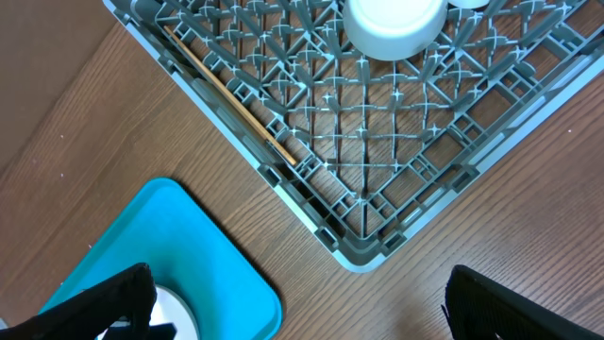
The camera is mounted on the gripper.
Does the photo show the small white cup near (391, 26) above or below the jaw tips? above
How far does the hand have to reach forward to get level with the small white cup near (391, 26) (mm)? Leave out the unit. 276
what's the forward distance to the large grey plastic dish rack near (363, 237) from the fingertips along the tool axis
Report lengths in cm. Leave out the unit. 25.3
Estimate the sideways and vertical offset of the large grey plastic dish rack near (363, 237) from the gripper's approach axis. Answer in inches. 3.2 right; 6.9 down
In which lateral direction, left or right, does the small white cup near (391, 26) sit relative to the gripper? right
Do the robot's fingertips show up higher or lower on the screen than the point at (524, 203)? lower
